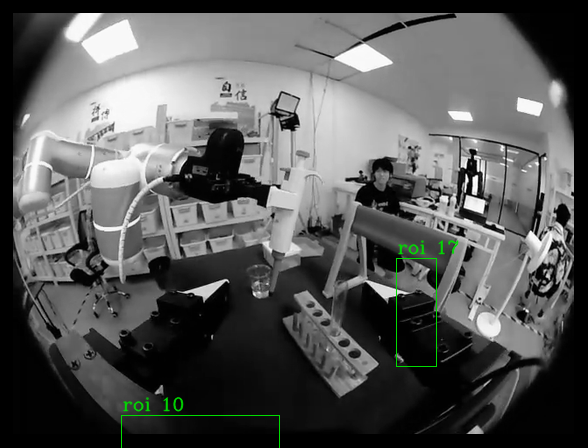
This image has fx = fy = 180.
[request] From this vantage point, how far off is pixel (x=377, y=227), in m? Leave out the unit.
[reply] 0.38
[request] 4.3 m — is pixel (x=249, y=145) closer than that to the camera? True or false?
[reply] True.
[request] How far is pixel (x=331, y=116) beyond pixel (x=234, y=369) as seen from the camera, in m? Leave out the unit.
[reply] 2.41
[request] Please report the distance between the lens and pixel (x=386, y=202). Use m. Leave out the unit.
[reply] 1.67
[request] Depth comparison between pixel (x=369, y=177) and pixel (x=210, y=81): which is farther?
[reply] pixel (x=369, y=177)
